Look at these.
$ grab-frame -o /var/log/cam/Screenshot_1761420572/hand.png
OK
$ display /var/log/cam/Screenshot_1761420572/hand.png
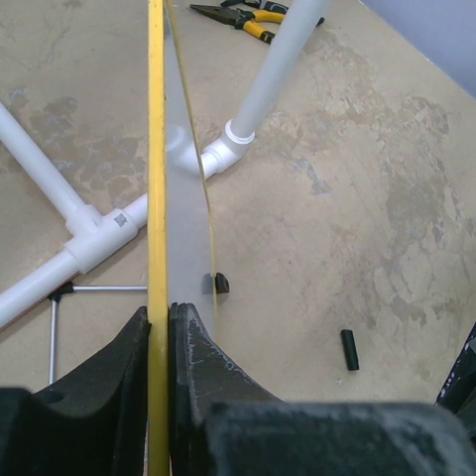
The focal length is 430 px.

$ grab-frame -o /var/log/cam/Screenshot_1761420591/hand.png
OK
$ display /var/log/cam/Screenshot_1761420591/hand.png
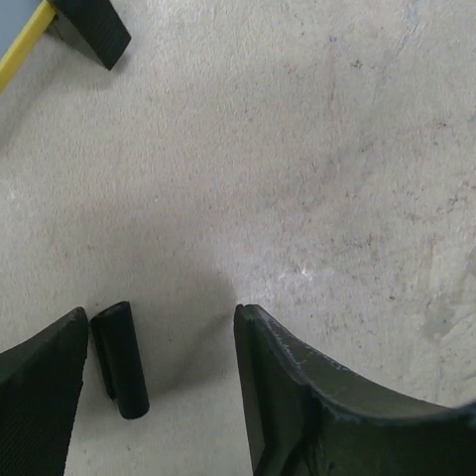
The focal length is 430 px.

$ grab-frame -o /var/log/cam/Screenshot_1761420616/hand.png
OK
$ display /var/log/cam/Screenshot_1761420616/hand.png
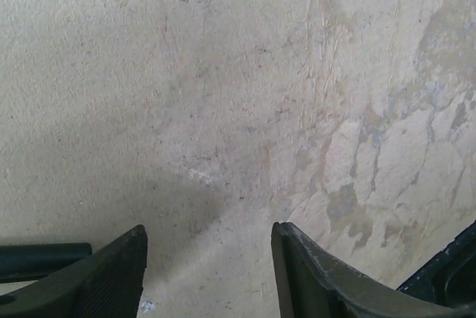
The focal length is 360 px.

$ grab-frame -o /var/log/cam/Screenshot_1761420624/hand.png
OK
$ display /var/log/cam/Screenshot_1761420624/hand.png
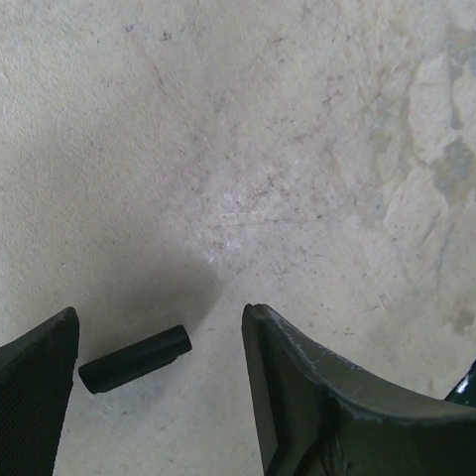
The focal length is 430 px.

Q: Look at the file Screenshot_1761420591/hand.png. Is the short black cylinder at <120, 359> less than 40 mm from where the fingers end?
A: Yep
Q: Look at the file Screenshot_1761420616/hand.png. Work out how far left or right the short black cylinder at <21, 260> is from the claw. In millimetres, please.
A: Approximately 68 mm to the left.
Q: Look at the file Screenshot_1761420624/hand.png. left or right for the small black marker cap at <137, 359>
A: The small black marker cap at <137, 359>? left.
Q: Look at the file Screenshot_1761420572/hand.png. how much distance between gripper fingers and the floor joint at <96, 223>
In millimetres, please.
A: I estimate 267 mm.
